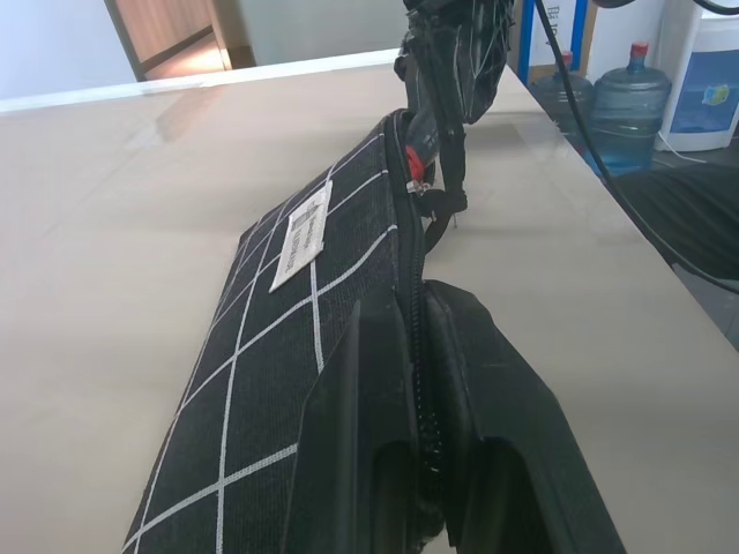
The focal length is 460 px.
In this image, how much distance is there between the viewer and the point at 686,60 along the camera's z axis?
1134mm

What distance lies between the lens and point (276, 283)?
0.178 metres

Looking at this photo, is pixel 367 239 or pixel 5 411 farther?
pixel 5 411

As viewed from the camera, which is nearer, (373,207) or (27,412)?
(373,207)

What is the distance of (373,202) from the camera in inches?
5.98

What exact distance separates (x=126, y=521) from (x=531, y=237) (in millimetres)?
236

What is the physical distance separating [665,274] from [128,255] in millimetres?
330

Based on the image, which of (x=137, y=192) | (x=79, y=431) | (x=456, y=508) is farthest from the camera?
(x=137, y=192)

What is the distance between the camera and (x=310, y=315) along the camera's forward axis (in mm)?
142

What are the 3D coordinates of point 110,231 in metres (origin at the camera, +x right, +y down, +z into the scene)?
(-0.202, -0.037, 0.352)

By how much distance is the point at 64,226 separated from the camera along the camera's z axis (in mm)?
370

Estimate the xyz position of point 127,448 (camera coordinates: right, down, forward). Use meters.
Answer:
(-0.101, 0.071, 0.188)

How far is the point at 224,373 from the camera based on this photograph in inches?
6.44

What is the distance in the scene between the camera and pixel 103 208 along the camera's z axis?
38.7 cm

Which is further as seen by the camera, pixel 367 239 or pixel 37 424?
pixel 37 424

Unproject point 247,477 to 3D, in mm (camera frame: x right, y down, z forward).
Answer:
(-33, 54, 122)

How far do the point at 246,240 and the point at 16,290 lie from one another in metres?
0.168

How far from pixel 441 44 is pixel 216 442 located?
161mm

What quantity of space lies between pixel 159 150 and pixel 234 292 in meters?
0.346

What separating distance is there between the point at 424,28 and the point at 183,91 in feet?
2.065

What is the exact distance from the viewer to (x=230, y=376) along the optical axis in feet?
0.522

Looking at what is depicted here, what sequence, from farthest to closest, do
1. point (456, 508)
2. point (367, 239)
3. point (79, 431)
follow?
point (79, 431)
point (367, 239)
point (456, 508)

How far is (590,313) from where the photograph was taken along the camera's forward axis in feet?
0.688
